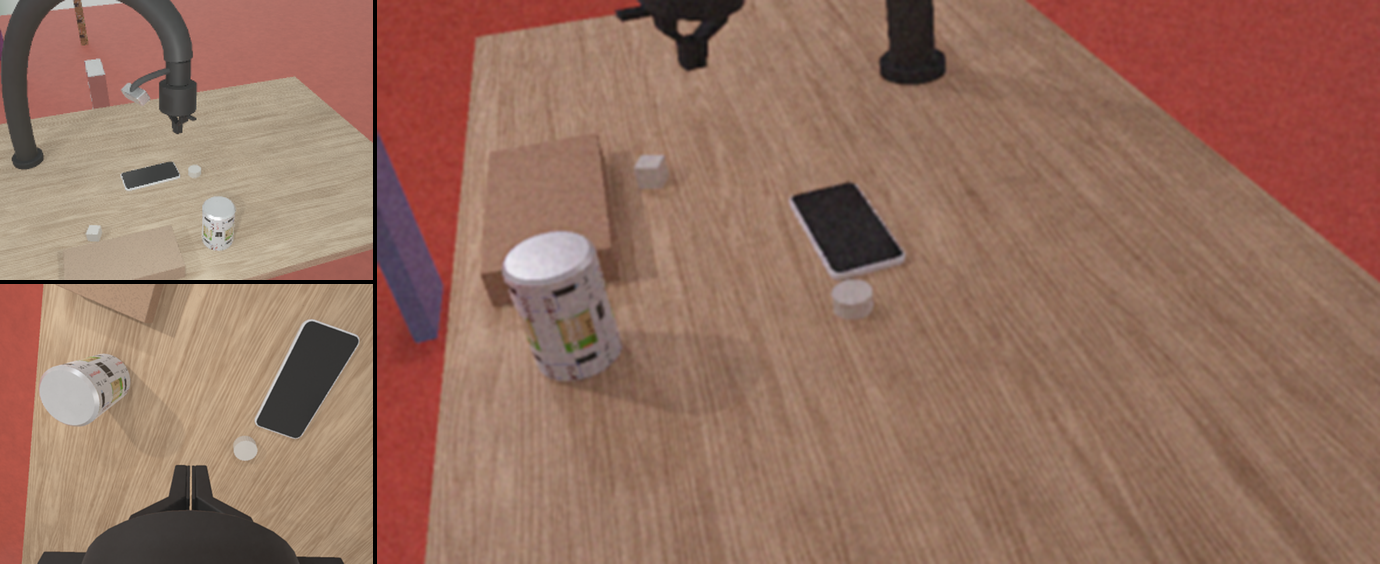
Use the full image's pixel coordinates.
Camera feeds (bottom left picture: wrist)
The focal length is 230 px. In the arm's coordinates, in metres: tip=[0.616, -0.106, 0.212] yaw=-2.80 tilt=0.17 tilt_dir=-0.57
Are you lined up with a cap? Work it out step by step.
Cap: pixel (245, 448)
Going straight down, the gripper lands at: (206, 383)
Offset right in the image ≈ 0.065 m
Offset up in the image ≈ -0.097 m
Image right, in the arm's axes = (cos(yaw), sin(yaw)) = (cos(-2.80), sin(-2.80)) = (-0.942, -0.335)
Image up, in the arm's axes = (-sin(yaw), cos(yaw)) = (0.335, -0.942)
Move = offset right × image right + offset up × image up = 0.065 × (-0.942, -0.335) + (-0.097) × (0.335, -0.942) = (-0.094, 0.070) m
New position = tip + move = (0.616, -0.106) + (-0.094, 0.070) = (0.522, -0.036) m
Distance to move = √((-0.094)² + 0.070²) = 0.117 m
Lined up (within 0.02 m)? 0.117 ≥ 0.02, so no
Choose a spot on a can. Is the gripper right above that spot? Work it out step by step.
Can: pixel (84, 388)
Going straight down, the gripper lands at: (206, 383)
Offset right in the image ≈ -0.132 m
Offset up in the image ≈ 0.018 m (as if seen from straight overhead; perspective puts the point's pixel below the landing spot)
Image right, in the arm's axes = (cos(yaw), sin(yaw)) = (cos(-2.80), sin(-2.80)) = (-0.942, -0.335)
Image up, in the arm's axes = (-sin(yaw), cos(yaw)) = (0.335, -0.942)
Move = offset right × image right + offset up × image up = -0.132 × (-0.942, -0.335) + 0.018 × (0.335, -0.942) = (0.130, 0.027) m
New position = tip + move = (0.616, -0.106) + (0.130, 0.027) = (0.746, -0.079) m
Distance to move = √(0.130² + 0.027²) = 0.133 m
Lined up (within 0.02 m)? 0.133 ≥ 0.02, so no
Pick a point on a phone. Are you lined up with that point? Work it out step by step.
Phone: pixel (305, 378)
Going straight down, the gripper lands at: (206, 383)
Offset right in the image ≈ 0.137 m
Offset up in the image ≈ 0.014 m
Image right, in the arm's axes = (cos(yaw), sin(yaw)) = (cos(-2.80), sin(-2.80)) = (-0.942, -0.335)
Image up, in the arm's axes = (-sin(yaw), cos(yaw)) = (0.335, -0.942)
Move = offset right × image right + offset up × image up = 0.137 × (-0.942, -0.335) + 0.014 × (0.335, -0.942) = (-0.124, -0.059) m
New position = tip + move = (0.616, -0.106) + (-0.124, -0.059) = (0.492, -0.165) m
Distance to move = √((-0.124)² + (-0.059)²) = 0.137 m
Lined up (within 0.02 m)? 0.137 ≥ 0.02, so no
